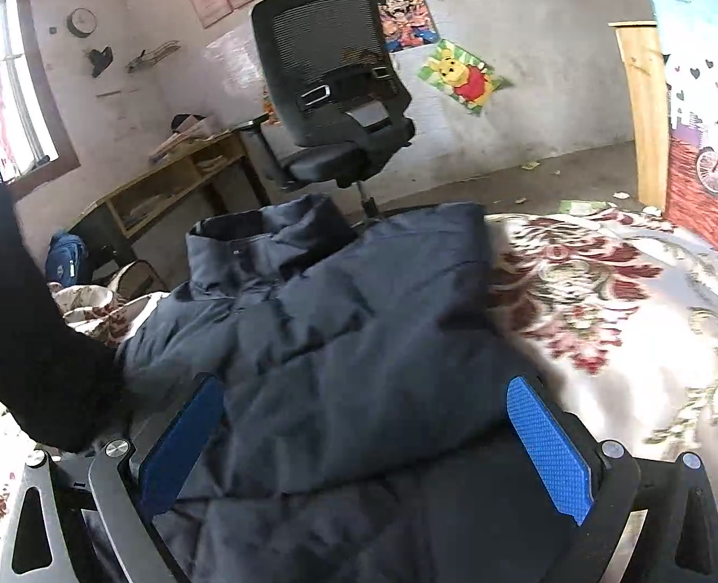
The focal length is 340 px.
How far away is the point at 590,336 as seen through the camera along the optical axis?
180 millimetres

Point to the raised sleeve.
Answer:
(12, 326)

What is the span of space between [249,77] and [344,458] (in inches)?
72.88

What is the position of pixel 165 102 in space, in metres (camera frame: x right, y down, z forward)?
(-1.127, -1.088, 1.489)

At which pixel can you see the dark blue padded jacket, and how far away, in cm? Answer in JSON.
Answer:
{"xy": [349, 348], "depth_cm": 23.1}

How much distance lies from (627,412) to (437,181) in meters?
1.763

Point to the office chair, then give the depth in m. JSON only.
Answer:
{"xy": [326, 91], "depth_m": 0.805}

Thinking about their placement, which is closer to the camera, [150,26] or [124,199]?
[124,199]

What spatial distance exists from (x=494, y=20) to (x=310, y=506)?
190.9 centimetres

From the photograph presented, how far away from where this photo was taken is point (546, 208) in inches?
47.34

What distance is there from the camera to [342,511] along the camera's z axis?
159mm

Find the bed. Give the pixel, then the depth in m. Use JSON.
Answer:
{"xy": [634, 338], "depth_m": 0.156}

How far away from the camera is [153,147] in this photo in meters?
1.387

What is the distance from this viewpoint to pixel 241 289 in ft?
1.373

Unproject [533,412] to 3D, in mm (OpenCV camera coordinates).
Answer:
(53, 37, 88)

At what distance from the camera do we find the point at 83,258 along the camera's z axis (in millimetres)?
687

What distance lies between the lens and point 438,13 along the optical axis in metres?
1.193

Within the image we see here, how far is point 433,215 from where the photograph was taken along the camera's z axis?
316mm

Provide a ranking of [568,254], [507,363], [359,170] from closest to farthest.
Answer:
[507,363] → [568,254] → [359,170]

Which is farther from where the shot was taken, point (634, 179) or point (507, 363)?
point (634, 179)

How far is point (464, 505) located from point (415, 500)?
0.028m
